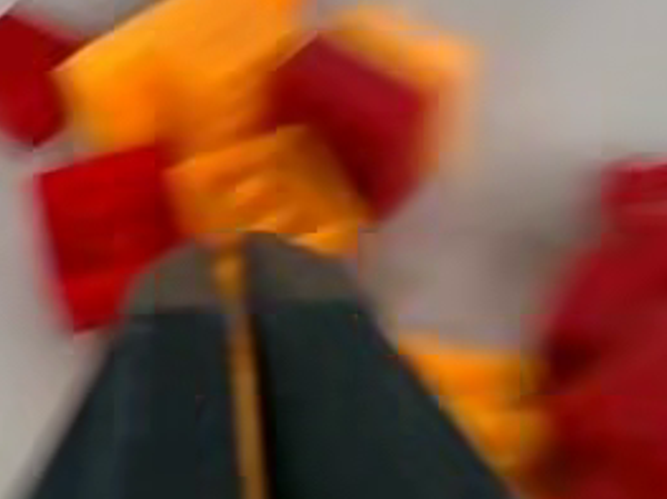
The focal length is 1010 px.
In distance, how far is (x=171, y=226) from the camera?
0.197m

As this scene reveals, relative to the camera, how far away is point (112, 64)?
199 mm

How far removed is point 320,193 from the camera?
0.198 metres

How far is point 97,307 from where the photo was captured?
188 millimetres

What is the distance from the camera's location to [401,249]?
20.8 cm

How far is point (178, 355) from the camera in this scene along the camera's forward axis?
69 mm

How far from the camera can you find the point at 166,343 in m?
0.070

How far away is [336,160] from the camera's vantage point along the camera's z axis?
0.199 m

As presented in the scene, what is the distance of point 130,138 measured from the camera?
0.208 meters
